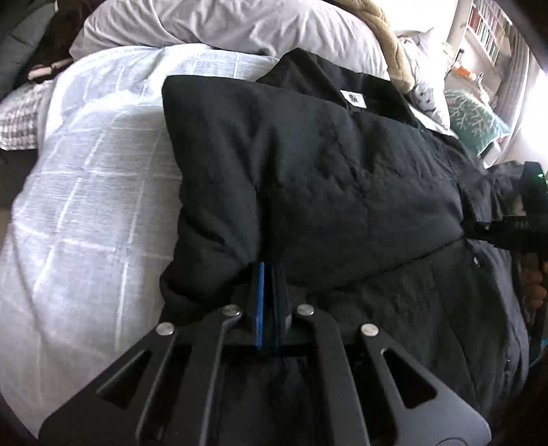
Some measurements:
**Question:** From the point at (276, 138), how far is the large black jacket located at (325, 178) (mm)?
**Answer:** 46 mm

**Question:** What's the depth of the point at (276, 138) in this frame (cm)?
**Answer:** 14.5 cm

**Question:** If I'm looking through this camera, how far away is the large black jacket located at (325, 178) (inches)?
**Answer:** 5.8 in

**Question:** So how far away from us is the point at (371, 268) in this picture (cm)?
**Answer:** 12.4 cm

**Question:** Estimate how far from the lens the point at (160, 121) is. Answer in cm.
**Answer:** 19.3 cm

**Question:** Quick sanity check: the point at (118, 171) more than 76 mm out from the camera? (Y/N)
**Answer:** Y

